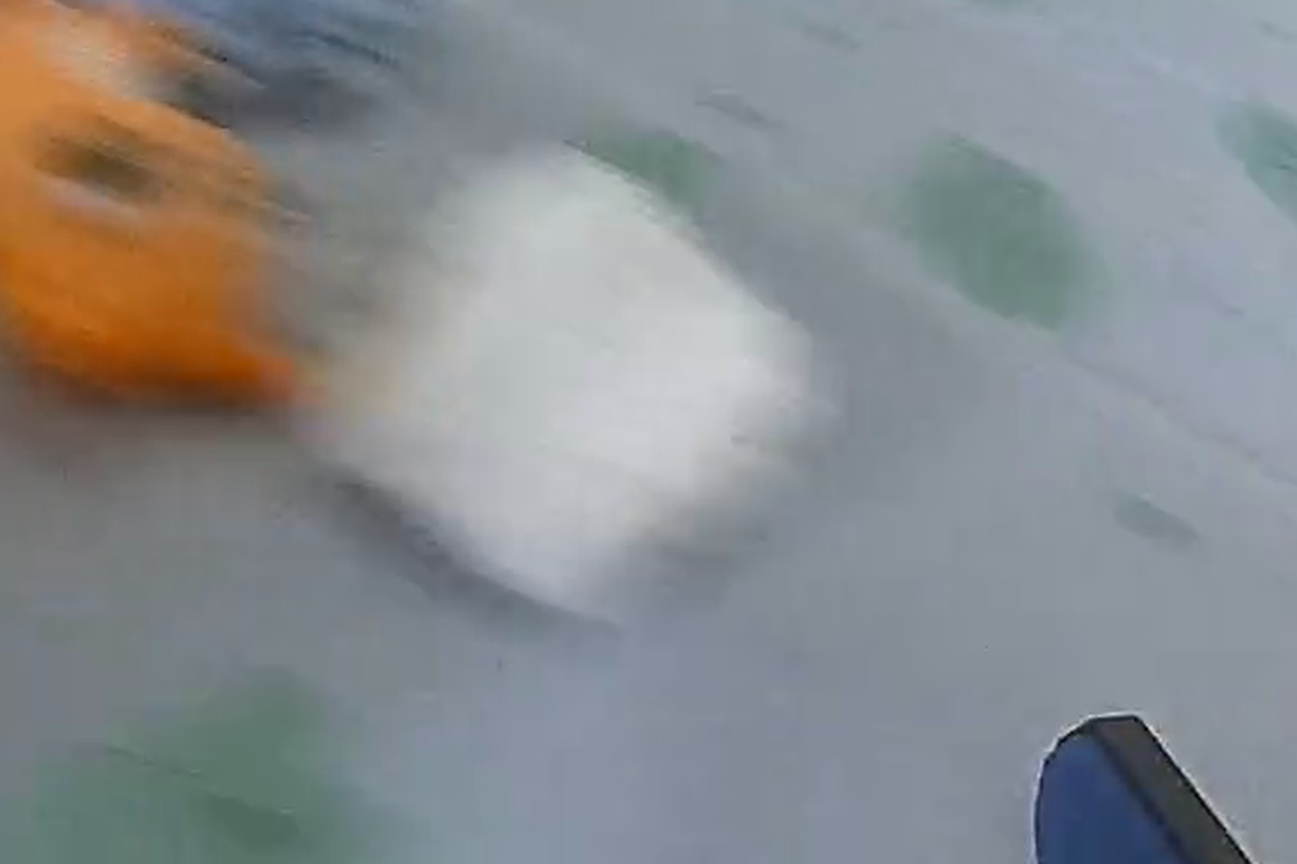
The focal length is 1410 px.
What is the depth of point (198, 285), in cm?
21.0
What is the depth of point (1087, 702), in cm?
21.1
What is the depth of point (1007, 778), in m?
0.20
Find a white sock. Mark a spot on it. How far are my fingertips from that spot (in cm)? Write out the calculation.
Where the fingertips would meet: at (516, 732), depth ≈ 12.9 cm
White sock: at (580, 363), depth ≈ 19.9 cm
Forward = object depth - fingertip depth = 19.9 - 12.9 = 7.0 cm
Right of the fingertips ≈ 1.0 cm
Down from the fingertips ≈ -3.4 cm
Straight-line distance = √(forward² + right² + down²) = √(7.0² + 1.0² + (-3.4)²) = 7.8 cm
